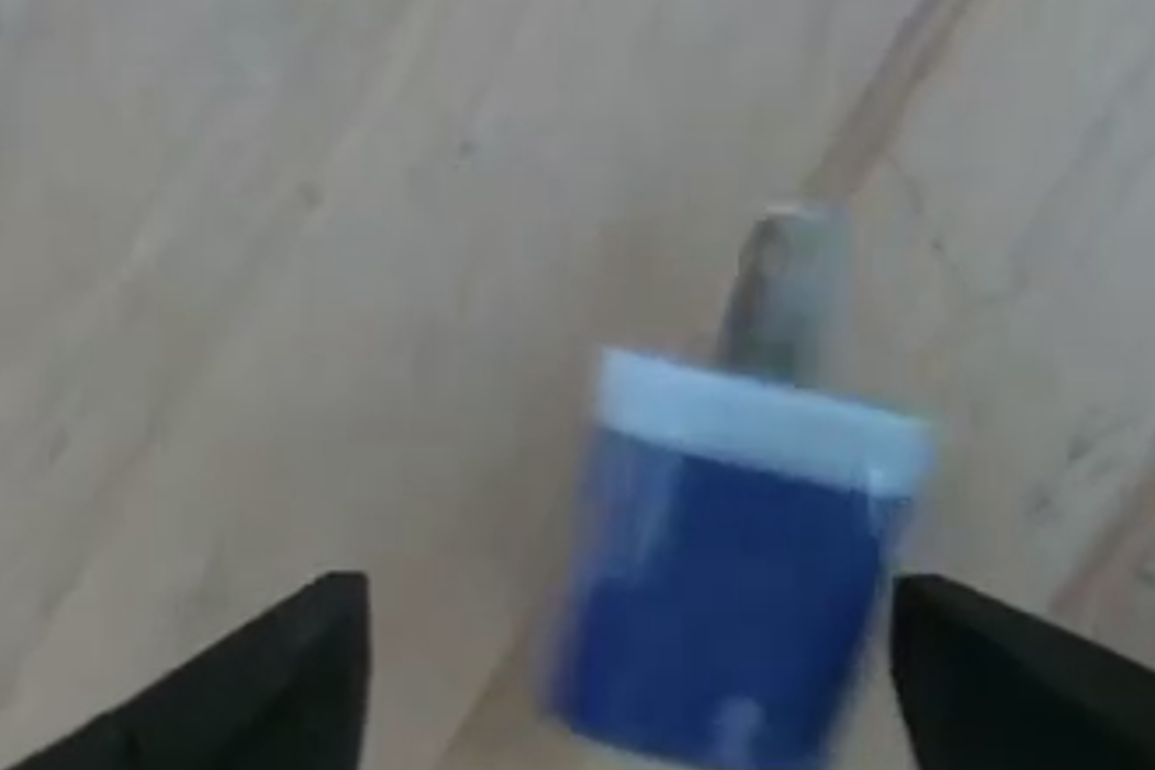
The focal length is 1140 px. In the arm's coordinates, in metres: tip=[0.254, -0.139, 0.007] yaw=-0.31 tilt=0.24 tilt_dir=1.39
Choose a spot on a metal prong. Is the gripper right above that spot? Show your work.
Metal prong: at (782, 306)
Going straight down, the gripper lands at: (628, 611)
Error right in the image ≈ 0.016 m
Error up in the image ≈ 0.029 m
Image right, in the arm's axes = (cos(yaw), sin(yaw)) = (cos(-0.31), sin(-0.31)) = (0.952, -0.305)
Image up, in the arm's axes = (-sin(yaw), cos(yaw)) = (0.305, 0.952)
Move = error right × image right + error up × image up = 0.016 × (0.952, -0.305) + 0.029 × (0.305, 0.952) = (0.024, 0.023) m
Target = tip + move = (0.254, -0.139) + (0.024, 0.023) = (0.278, -0.116) m
Length of the move = √(0.024² + 0.023²) = 0.033 m
Lined up (within 0.02 m)? 0.033 ≥ 0.02, so no
